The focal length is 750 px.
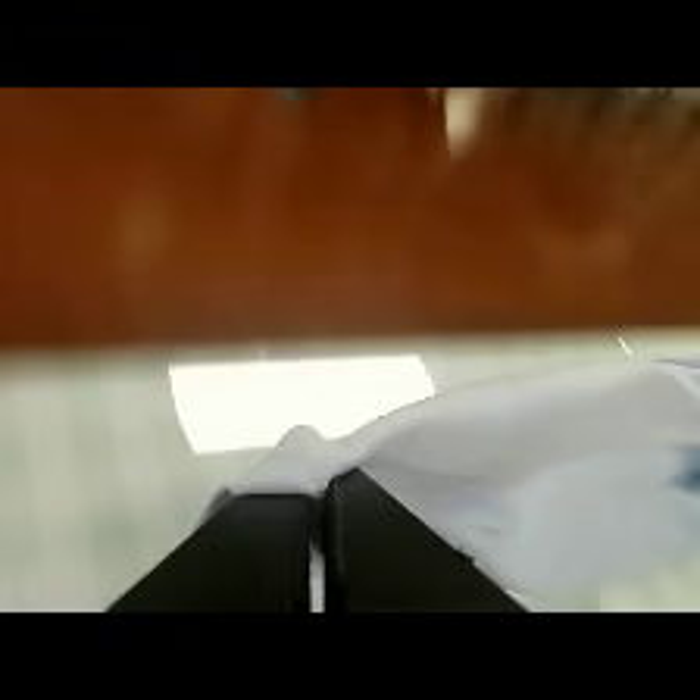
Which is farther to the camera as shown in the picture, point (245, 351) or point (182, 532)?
point (245, 351)

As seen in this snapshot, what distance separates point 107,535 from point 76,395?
0.149m

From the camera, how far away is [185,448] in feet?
2.432

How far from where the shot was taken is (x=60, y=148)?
2.794 feet

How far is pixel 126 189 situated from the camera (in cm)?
87.3

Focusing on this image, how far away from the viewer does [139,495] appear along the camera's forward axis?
695mm

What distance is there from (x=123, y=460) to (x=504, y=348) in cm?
55.0

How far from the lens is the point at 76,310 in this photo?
78.7 centimetres

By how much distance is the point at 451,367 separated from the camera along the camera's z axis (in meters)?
0.959

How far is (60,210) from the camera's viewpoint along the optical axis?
2.728ft

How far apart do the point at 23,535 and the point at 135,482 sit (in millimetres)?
108

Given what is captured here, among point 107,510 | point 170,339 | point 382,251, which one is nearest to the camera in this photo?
point 107,510

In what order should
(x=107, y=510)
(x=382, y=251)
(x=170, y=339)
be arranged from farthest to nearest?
(x=382, y=251) > (x=170, y=339) > (x=107, y=510)

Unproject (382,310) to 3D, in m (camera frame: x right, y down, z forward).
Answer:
(0.073, -0.066, 0.970)

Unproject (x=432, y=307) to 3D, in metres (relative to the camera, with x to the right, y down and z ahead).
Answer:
(0.144, -0.073, 1.014)

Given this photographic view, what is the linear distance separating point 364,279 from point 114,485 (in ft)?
1.429

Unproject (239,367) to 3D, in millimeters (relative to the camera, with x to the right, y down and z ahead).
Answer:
(-96, 6, 831)

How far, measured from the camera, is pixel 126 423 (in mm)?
734

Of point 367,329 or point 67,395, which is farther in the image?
point 367,329

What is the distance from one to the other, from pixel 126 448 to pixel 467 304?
0.533m

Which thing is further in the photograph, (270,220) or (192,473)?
(270,220)

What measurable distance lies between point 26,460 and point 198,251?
32.5 centimetres

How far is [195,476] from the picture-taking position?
727 mm
